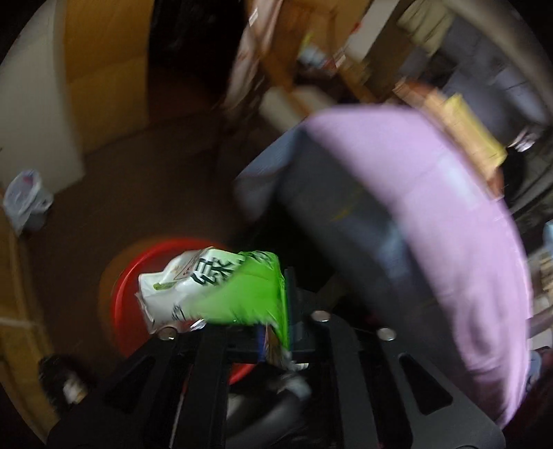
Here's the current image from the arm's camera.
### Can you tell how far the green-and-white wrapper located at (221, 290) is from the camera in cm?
8.3 centimeters

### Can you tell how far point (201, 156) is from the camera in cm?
114.7 centimeters

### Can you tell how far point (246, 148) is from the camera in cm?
76.1 centimeters

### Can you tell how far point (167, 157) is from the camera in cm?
106.1 centimeters

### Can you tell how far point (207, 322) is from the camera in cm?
7.2 centimeters

